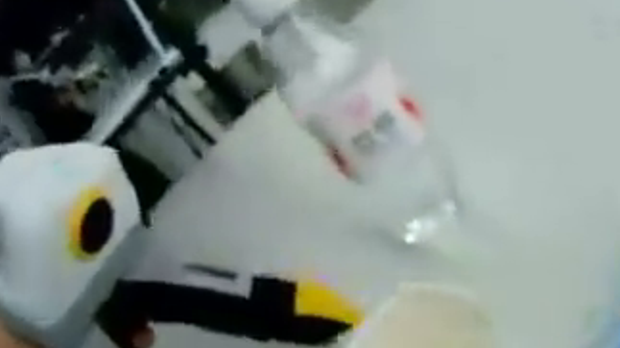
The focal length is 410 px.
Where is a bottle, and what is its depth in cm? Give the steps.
Pixel: (342, 91)
Endpoints: (312, 131), (390, 64)
Span in pixels = sqrt((390 - 312)^2 + (131 - 64)^2) = 103 px
Physical span: about 5.0 cm
Distance = focal length * physical span / span in pixels = 410 * 5.0 / 103 = 19.9 cm
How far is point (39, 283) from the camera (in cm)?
11.2
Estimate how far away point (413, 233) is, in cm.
24.6
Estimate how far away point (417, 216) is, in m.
0.231
